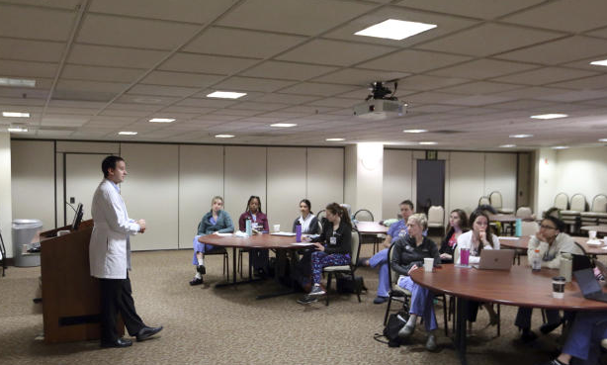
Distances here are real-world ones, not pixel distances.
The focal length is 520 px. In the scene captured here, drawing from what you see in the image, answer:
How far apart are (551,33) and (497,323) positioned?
3.24m

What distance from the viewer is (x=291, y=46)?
350 cm

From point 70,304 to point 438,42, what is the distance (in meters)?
3.90

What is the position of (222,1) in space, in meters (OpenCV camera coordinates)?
(-0.40, -0.87, 2.55)

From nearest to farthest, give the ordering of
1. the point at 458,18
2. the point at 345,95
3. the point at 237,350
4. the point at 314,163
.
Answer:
the point at 458,18
the point at 237,350
the point at 345,95
the point at 314,163

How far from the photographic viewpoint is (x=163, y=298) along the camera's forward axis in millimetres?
6632

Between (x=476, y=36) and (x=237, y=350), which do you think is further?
(x=237, y=350)

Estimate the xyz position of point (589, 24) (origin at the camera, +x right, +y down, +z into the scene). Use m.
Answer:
(1.57, -0.87, 3.17)

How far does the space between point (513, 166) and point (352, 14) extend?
14696 millimetres

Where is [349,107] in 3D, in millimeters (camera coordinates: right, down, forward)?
(524, -885, 6377)

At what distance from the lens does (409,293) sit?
17.5 ft

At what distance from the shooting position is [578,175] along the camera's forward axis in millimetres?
15798

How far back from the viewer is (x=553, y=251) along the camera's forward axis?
5.37m

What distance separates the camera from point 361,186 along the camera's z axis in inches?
508

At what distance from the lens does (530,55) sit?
3.93 meters

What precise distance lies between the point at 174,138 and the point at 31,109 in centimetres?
466

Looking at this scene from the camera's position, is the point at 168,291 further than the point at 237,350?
Yes

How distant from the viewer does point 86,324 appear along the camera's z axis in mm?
4786

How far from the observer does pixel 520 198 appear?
54.1ft

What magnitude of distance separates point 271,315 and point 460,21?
157 inches

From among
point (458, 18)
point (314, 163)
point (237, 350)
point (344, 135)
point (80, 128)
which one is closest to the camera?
point (458, 18)

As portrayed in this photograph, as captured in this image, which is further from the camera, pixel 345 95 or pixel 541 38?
pixel 345 95

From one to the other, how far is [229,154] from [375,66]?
27.1ft
